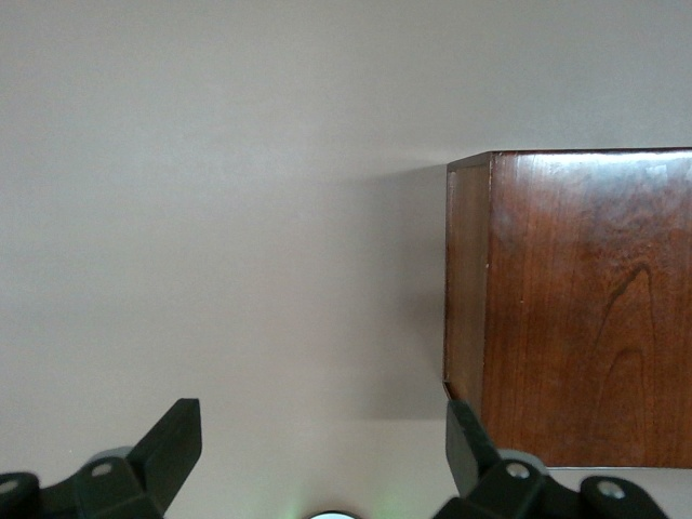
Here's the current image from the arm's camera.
camera range to the surface at <260, 191> - 24.8 inches
viewer distance to the surface at <215, 410> - 27.3 inches
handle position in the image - can't see any handle
the box at <585, 304> camera range - 16.8 inches
